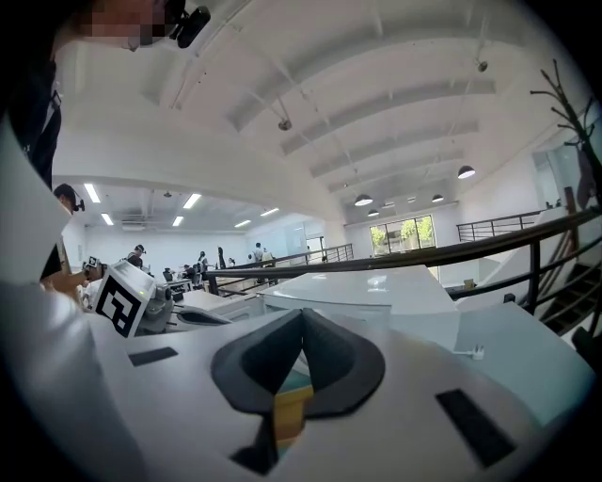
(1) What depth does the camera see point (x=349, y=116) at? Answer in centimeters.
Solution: Point (x=349, y=116) sits about 242.2 cm away.
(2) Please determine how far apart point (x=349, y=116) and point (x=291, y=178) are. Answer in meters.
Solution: ~2.077 m
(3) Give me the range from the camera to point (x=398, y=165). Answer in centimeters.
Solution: Estimated at 403.1 cm.
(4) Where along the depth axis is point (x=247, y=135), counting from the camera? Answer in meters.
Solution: Roughly 2.496 m from the viewpoint.
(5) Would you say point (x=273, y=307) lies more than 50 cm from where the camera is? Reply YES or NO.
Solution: NO
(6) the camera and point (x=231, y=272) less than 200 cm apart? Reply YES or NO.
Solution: YES
